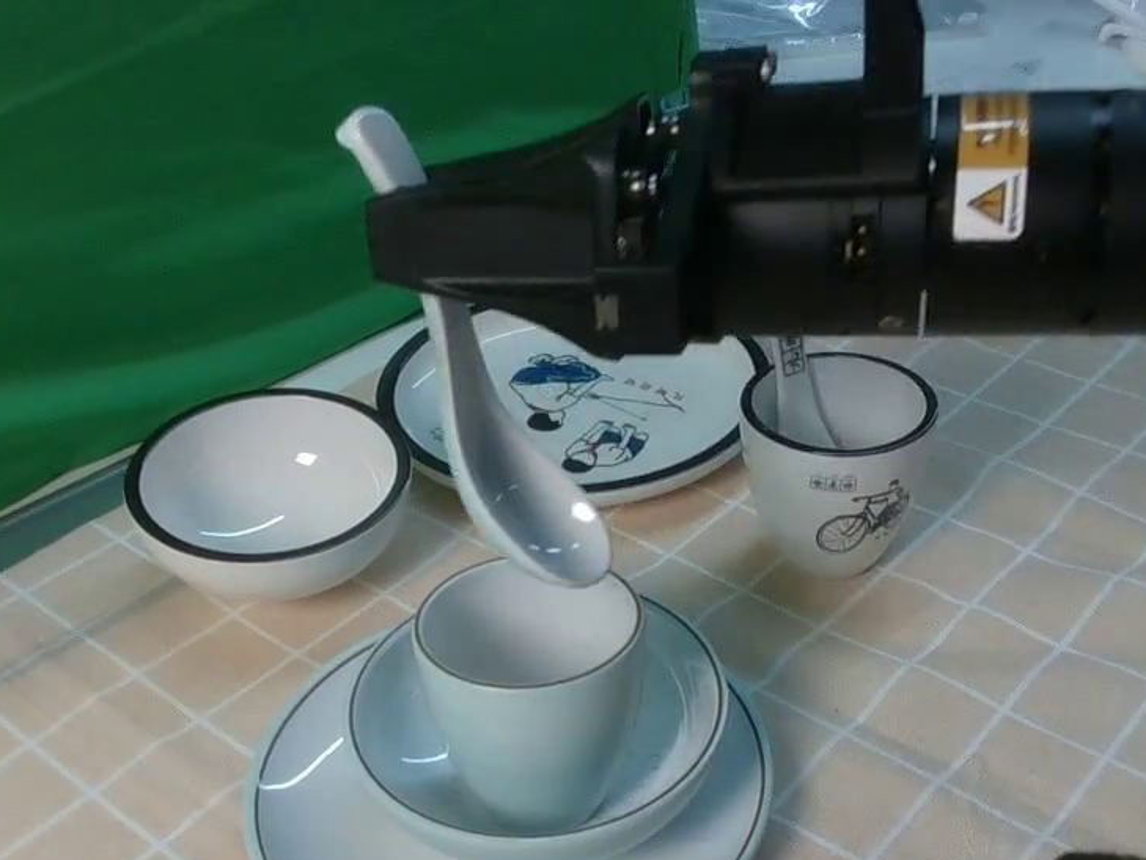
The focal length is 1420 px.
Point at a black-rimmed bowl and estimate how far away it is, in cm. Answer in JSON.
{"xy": [264, 486], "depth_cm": 61.2}
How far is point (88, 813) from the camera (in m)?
0.507
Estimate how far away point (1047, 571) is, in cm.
59.6
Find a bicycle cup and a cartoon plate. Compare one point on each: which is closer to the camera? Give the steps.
Bicycle cup: at (838, 472), depth ≈ 53.9 cm
Cartoon plate: at (580, 418), depth ≈ 69.0 cm
Compare the depths: 53.9 < 69.0
Closer to the camera: bicycle cup
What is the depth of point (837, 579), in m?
0.596
